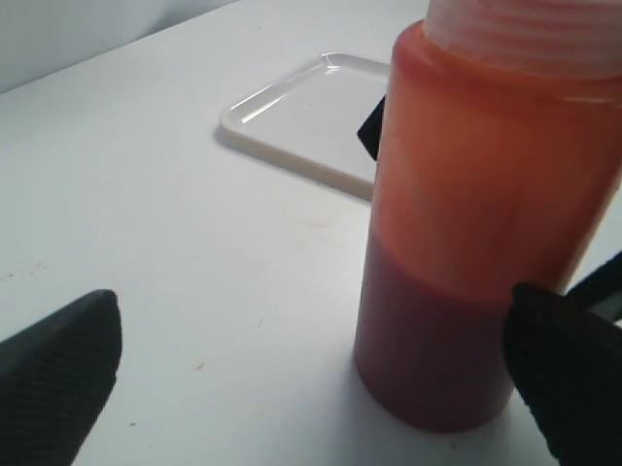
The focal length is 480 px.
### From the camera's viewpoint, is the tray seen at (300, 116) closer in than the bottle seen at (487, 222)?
no

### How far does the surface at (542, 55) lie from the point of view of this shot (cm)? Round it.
11

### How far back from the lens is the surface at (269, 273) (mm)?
269

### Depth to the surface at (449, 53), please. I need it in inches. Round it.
5

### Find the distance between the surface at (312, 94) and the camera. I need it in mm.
432

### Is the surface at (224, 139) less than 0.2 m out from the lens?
no

